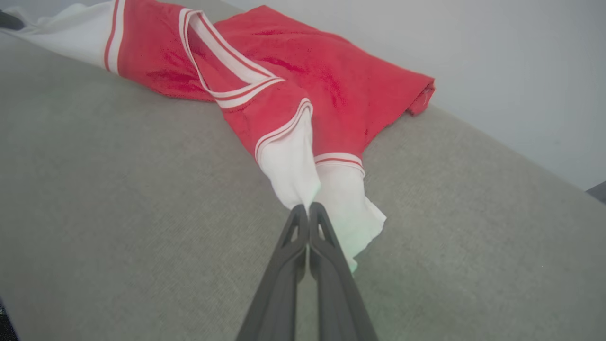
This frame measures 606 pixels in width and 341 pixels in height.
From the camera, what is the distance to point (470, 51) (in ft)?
1.23

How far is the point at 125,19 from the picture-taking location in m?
0.25

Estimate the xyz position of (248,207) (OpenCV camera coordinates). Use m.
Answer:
(-0.050, 0.036, 0.215)

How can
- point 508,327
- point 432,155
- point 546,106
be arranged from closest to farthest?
point 508,327 → point 432,155 → point 546,106

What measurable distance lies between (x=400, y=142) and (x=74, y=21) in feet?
1.25

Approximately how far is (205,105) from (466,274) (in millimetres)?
312

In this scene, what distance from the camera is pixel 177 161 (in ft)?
0.78

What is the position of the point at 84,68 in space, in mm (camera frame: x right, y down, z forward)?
(-306, -140, 313)

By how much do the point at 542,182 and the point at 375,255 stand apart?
0.771 ft

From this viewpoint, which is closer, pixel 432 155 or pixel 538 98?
pixel 432 155

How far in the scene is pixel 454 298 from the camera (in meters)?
0.18

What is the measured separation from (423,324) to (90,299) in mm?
263

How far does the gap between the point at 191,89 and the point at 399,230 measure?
10.85 inches

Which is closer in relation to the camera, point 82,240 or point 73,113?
point 82,240

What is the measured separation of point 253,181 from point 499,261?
0.769ft

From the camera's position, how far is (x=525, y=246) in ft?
0.70

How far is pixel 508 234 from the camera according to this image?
0.714ft

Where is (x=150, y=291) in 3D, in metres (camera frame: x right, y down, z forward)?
(-0.122, 0.099, 0.183)

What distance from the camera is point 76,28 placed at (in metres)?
0.24

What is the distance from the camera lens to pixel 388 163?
24.7 cm

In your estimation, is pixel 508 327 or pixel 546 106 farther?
pixel 546 106

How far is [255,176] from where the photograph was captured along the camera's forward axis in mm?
230

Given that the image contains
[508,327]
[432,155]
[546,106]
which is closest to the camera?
[508,327]
